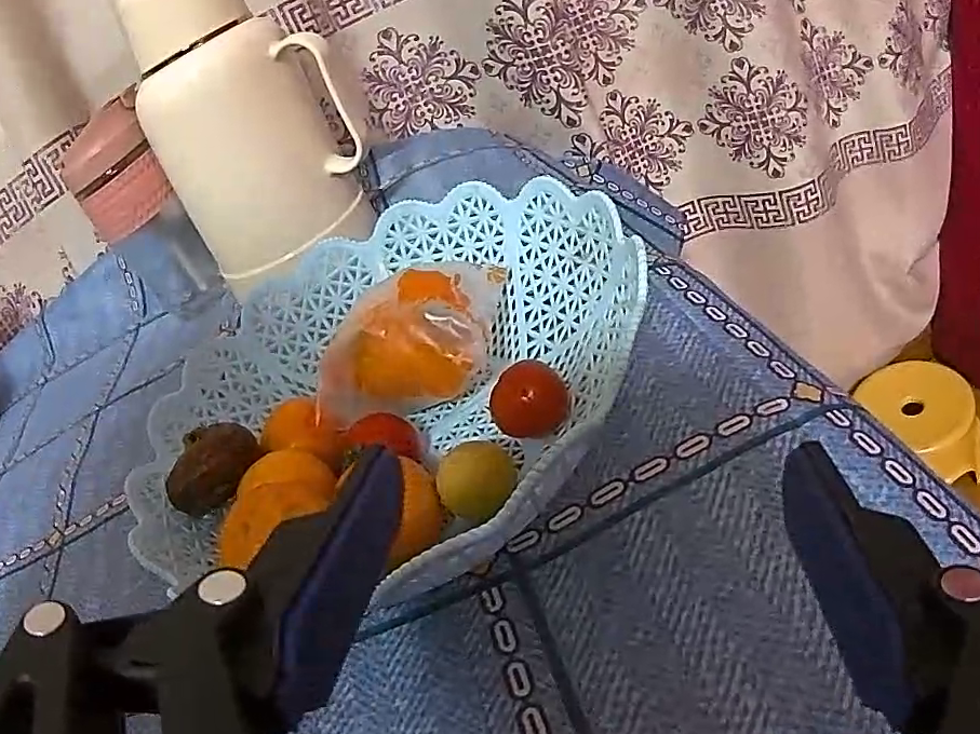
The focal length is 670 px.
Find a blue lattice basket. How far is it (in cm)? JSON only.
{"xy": [563, 247], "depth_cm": 27.1}
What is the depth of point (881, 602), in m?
0.07
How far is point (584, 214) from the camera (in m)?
0.26
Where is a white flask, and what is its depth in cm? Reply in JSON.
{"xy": [239, 139], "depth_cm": 37.7}
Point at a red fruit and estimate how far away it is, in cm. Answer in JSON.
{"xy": [531, 398], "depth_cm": 22.4}
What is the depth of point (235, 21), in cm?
36.7
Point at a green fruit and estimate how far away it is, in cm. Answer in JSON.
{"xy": [477, 481], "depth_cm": 19.9}
